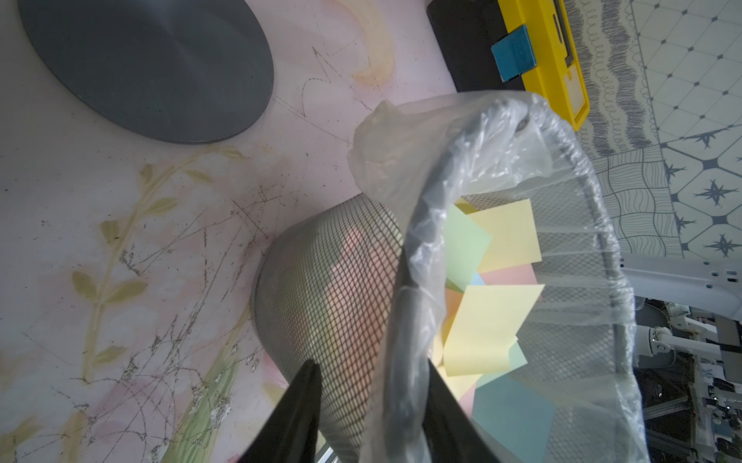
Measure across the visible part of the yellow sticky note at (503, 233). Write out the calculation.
Actual size: about 5.2 cm
Edge pixels: (497, 206), (510, 266)
Size in the image = sqrt((510 - 497)^2 + (266 - 206)^2) = 61 px
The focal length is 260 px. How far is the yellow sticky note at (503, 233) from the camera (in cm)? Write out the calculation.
Distance from the camera = focal length * actual size / size in the image = 260 * 5.2 / 61 = 22.2 cm
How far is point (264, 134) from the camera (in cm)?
31.3
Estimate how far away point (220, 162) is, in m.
0.283
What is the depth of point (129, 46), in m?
0.241
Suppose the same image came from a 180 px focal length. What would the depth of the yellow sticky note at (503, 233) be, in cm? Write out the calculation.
Distance from the camera = focal length * actual size / size in the image = 180 * 5.2 / 61 = 15.3 cm
